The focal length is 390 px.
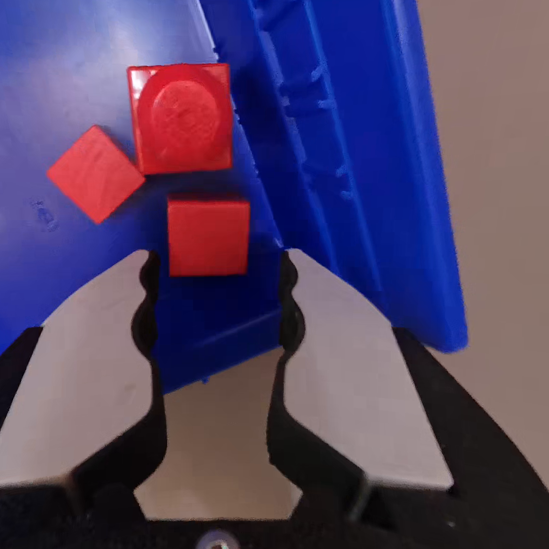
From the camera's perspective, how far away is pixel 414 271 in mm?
99

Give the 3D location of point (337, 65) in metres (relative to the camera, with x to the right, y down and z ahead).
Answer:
(0.012, -0.045, 0.090)

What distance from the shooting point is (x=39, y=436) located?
0.061 m

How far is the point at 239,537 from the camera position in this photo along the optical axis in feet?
0.162

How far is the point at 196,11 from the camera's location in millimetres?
146

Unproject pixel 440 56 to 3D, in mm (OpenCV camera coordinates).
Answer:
(67, -92, 181)

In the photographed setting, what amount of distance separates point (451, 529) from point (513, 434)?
0.843 ft

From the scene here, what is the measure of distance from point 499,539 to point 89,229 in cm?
16.2

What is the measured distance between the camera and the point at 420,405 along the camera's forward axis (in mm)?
77

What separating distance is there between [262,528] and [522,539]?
3.6 cm

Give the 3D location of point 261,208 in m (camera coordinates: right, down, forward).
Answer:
(-0.008, -0.029, 0.179)

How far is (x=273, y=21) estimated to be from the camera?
10.4cm

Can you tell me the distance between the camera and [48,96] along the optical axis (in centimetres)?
14.0

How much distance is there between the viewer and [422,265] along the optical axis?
0.096 meters

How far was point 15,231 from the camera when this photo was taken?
0.152 m
